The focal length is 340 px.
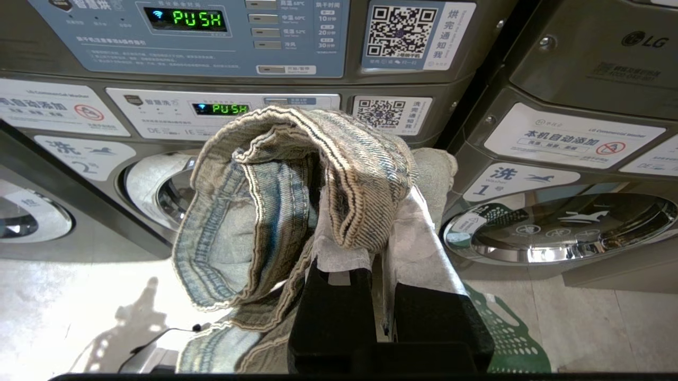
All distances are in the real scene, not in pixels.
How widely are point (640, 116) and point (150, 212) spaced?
2.913 ft

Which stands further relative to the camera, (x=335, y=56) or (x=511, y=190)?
(x=511, y=190)

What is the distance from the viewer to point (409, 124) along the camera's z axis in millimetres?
490

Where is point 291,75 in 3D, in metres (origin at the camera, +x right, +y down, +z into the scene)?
(-0.055, -0.128, 0.386)

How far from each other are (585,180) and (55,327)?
1593 millimetres

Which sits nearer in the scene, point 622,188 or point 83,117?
point 83,117

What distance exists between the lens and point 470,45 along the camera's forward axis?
363 mm

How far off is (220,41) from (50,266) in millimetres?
1381

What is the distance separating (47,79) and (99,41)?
0.116 m

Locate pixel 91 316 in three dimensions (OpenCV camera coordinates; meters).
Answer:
(-0.872, 0.443, 1.195)

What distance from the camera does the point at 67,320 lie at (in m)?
1.187

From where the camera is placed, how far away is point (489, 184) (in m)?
0.611

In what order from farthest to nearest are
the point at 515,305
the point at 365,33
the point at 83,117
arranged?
the point at 515,305 > the point at 83,117 > the point at 365,33

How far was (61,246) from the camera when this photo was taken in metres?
1.054

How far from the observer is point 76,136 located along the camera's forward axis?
505mm

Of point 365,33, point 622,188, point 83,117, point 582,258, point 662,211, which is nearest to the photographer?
point 365,33

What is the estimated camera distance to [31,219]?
34.98 inches

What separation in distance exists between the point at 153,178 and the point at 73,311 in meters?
0.929

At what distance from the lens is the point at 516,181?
0.591m

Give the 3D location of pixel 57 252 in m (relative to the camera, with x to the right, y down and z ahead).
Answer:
(-0.925, 0.204, 1.118)

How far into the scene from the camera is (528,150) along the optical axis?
50.6 centimetres

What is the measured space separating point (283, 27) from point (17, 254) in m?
1.392

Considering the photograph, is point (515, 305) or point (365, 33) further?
point (515, 305)
